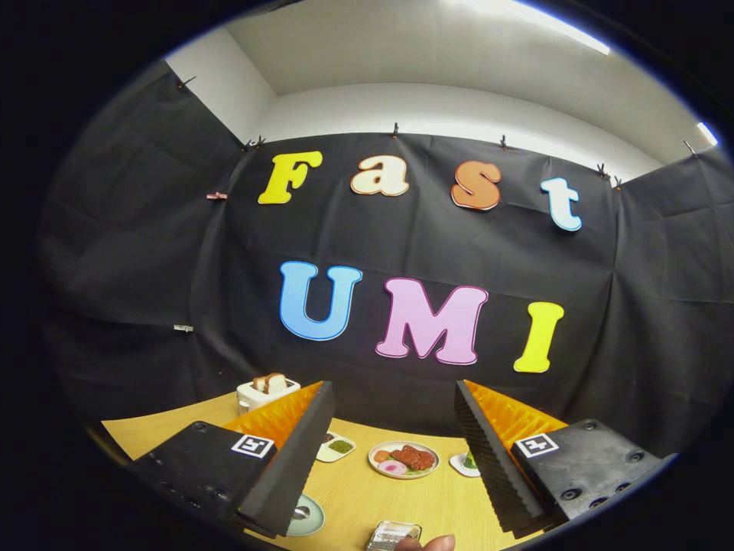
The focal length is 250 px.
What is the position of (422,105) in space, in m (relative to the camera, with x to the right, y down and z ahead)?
(0.232, -0.970, 0.937)

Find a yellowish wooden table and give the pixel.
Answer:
[363, 497]

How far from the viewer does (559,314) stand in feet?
2.158

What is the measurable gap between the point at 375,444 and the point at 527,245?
2.972 ft

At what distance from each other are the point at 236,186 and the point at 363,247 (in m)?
0.829

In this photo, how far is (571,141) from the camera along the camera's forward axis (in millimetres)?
722

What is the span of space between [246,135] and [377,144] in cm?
90.4

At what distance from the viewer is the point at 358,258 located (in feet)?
2.852

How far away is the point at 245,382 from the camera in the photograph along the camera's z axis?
3.116 feet

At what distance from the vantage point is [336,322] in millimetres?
863

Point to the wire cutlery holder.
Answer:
[393,534]

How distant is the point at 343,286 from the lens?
0.870 m

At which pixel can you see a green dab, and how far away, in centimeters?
(467, 462), 43.9 centimeters

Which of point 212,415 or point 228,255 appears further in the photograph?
point 228,255

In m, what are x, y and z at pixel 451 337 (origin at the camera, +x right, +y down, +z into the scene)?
(0.269, 0.228, 0.753)

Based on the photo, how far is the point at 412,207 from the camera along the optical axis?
83.8 cm

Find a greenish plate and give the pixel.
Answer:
(313, 526)

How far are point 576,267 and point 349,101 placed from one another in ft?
4.661

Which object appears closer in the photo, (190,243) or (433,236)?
(433,236)

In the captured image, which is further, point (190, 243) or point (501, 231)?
point (190, 243)

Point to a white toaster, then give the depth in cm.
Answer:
(259, 399), 59.3 cm

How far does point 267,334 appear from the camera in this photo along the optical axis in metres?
0.938
